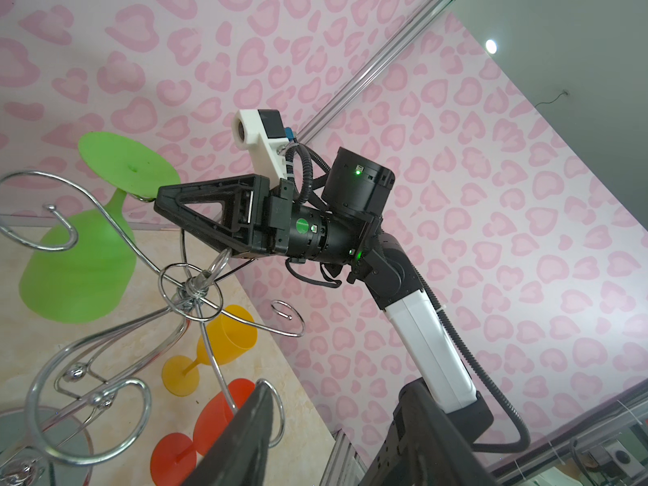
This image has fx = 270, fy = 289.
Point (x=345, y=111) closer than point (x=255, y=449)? No.
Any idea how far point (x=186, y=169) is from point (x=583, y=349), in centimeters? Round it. 106
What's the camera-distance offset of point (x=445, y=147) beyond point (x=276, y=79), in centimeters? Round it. 12
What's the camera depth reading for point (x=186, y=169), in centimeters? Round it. 67
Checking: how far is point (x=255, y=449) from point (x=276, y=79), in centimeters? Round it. 68
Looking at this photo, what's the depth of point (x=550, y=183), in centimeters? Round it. 67
